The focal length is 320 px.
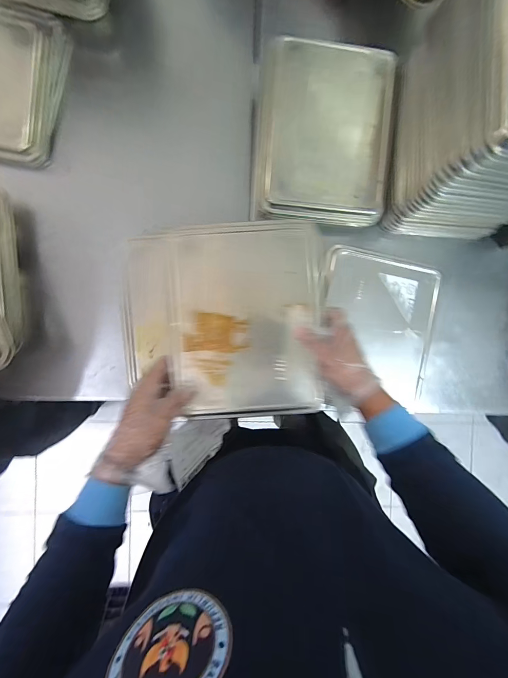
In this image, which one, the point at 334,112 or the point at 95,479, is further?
the point at 334,112

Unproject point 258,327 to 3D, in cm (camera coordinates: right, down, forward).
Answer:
(0.7, -1.6, 45.5)

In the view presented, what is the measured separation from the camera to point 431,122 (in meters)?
0.478

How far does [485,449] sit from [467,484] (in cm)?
154.1

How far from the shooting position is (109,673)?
7.09 inches

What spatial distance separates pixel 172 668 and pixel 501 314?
2.567 ft

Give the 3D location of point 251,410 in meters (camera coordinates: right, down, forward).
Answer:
(-0.003, 0.105, 0.468)

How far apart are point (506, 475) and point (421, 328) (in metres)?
1.574

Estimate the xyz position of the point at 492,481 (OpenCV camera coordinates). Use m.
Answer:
(1.211, 0.722, 1.603)

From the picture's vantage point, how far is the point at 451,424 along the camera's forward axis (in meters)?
1.508

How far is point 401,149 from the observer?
1.771ft

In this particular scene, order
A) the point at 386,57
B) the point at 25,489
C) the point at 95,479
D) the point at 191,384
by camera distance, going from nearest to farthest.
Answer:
the point at 95,479, the point at 191,384, the point at 386,57, the point at 25,489

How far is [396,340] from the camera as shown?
572 mm

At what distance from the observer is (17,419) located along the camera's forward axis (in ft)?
2.570

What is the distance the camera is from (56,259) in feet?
2.094

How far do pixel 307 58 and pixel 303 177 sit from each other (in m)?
0.181

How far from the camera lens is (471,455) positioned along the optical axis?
1.560 metres

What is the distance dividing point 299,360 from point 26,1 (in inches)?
30.64

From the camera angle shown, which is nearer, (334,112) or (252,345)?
(252,345)

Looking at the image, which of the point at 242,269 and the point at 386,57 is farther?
the point at 386,57

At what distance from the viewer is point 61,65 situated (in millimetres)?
569

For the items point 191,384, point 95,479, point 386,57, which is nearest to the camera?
point 95,479

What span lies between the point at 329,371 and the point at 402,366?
21.6 cm
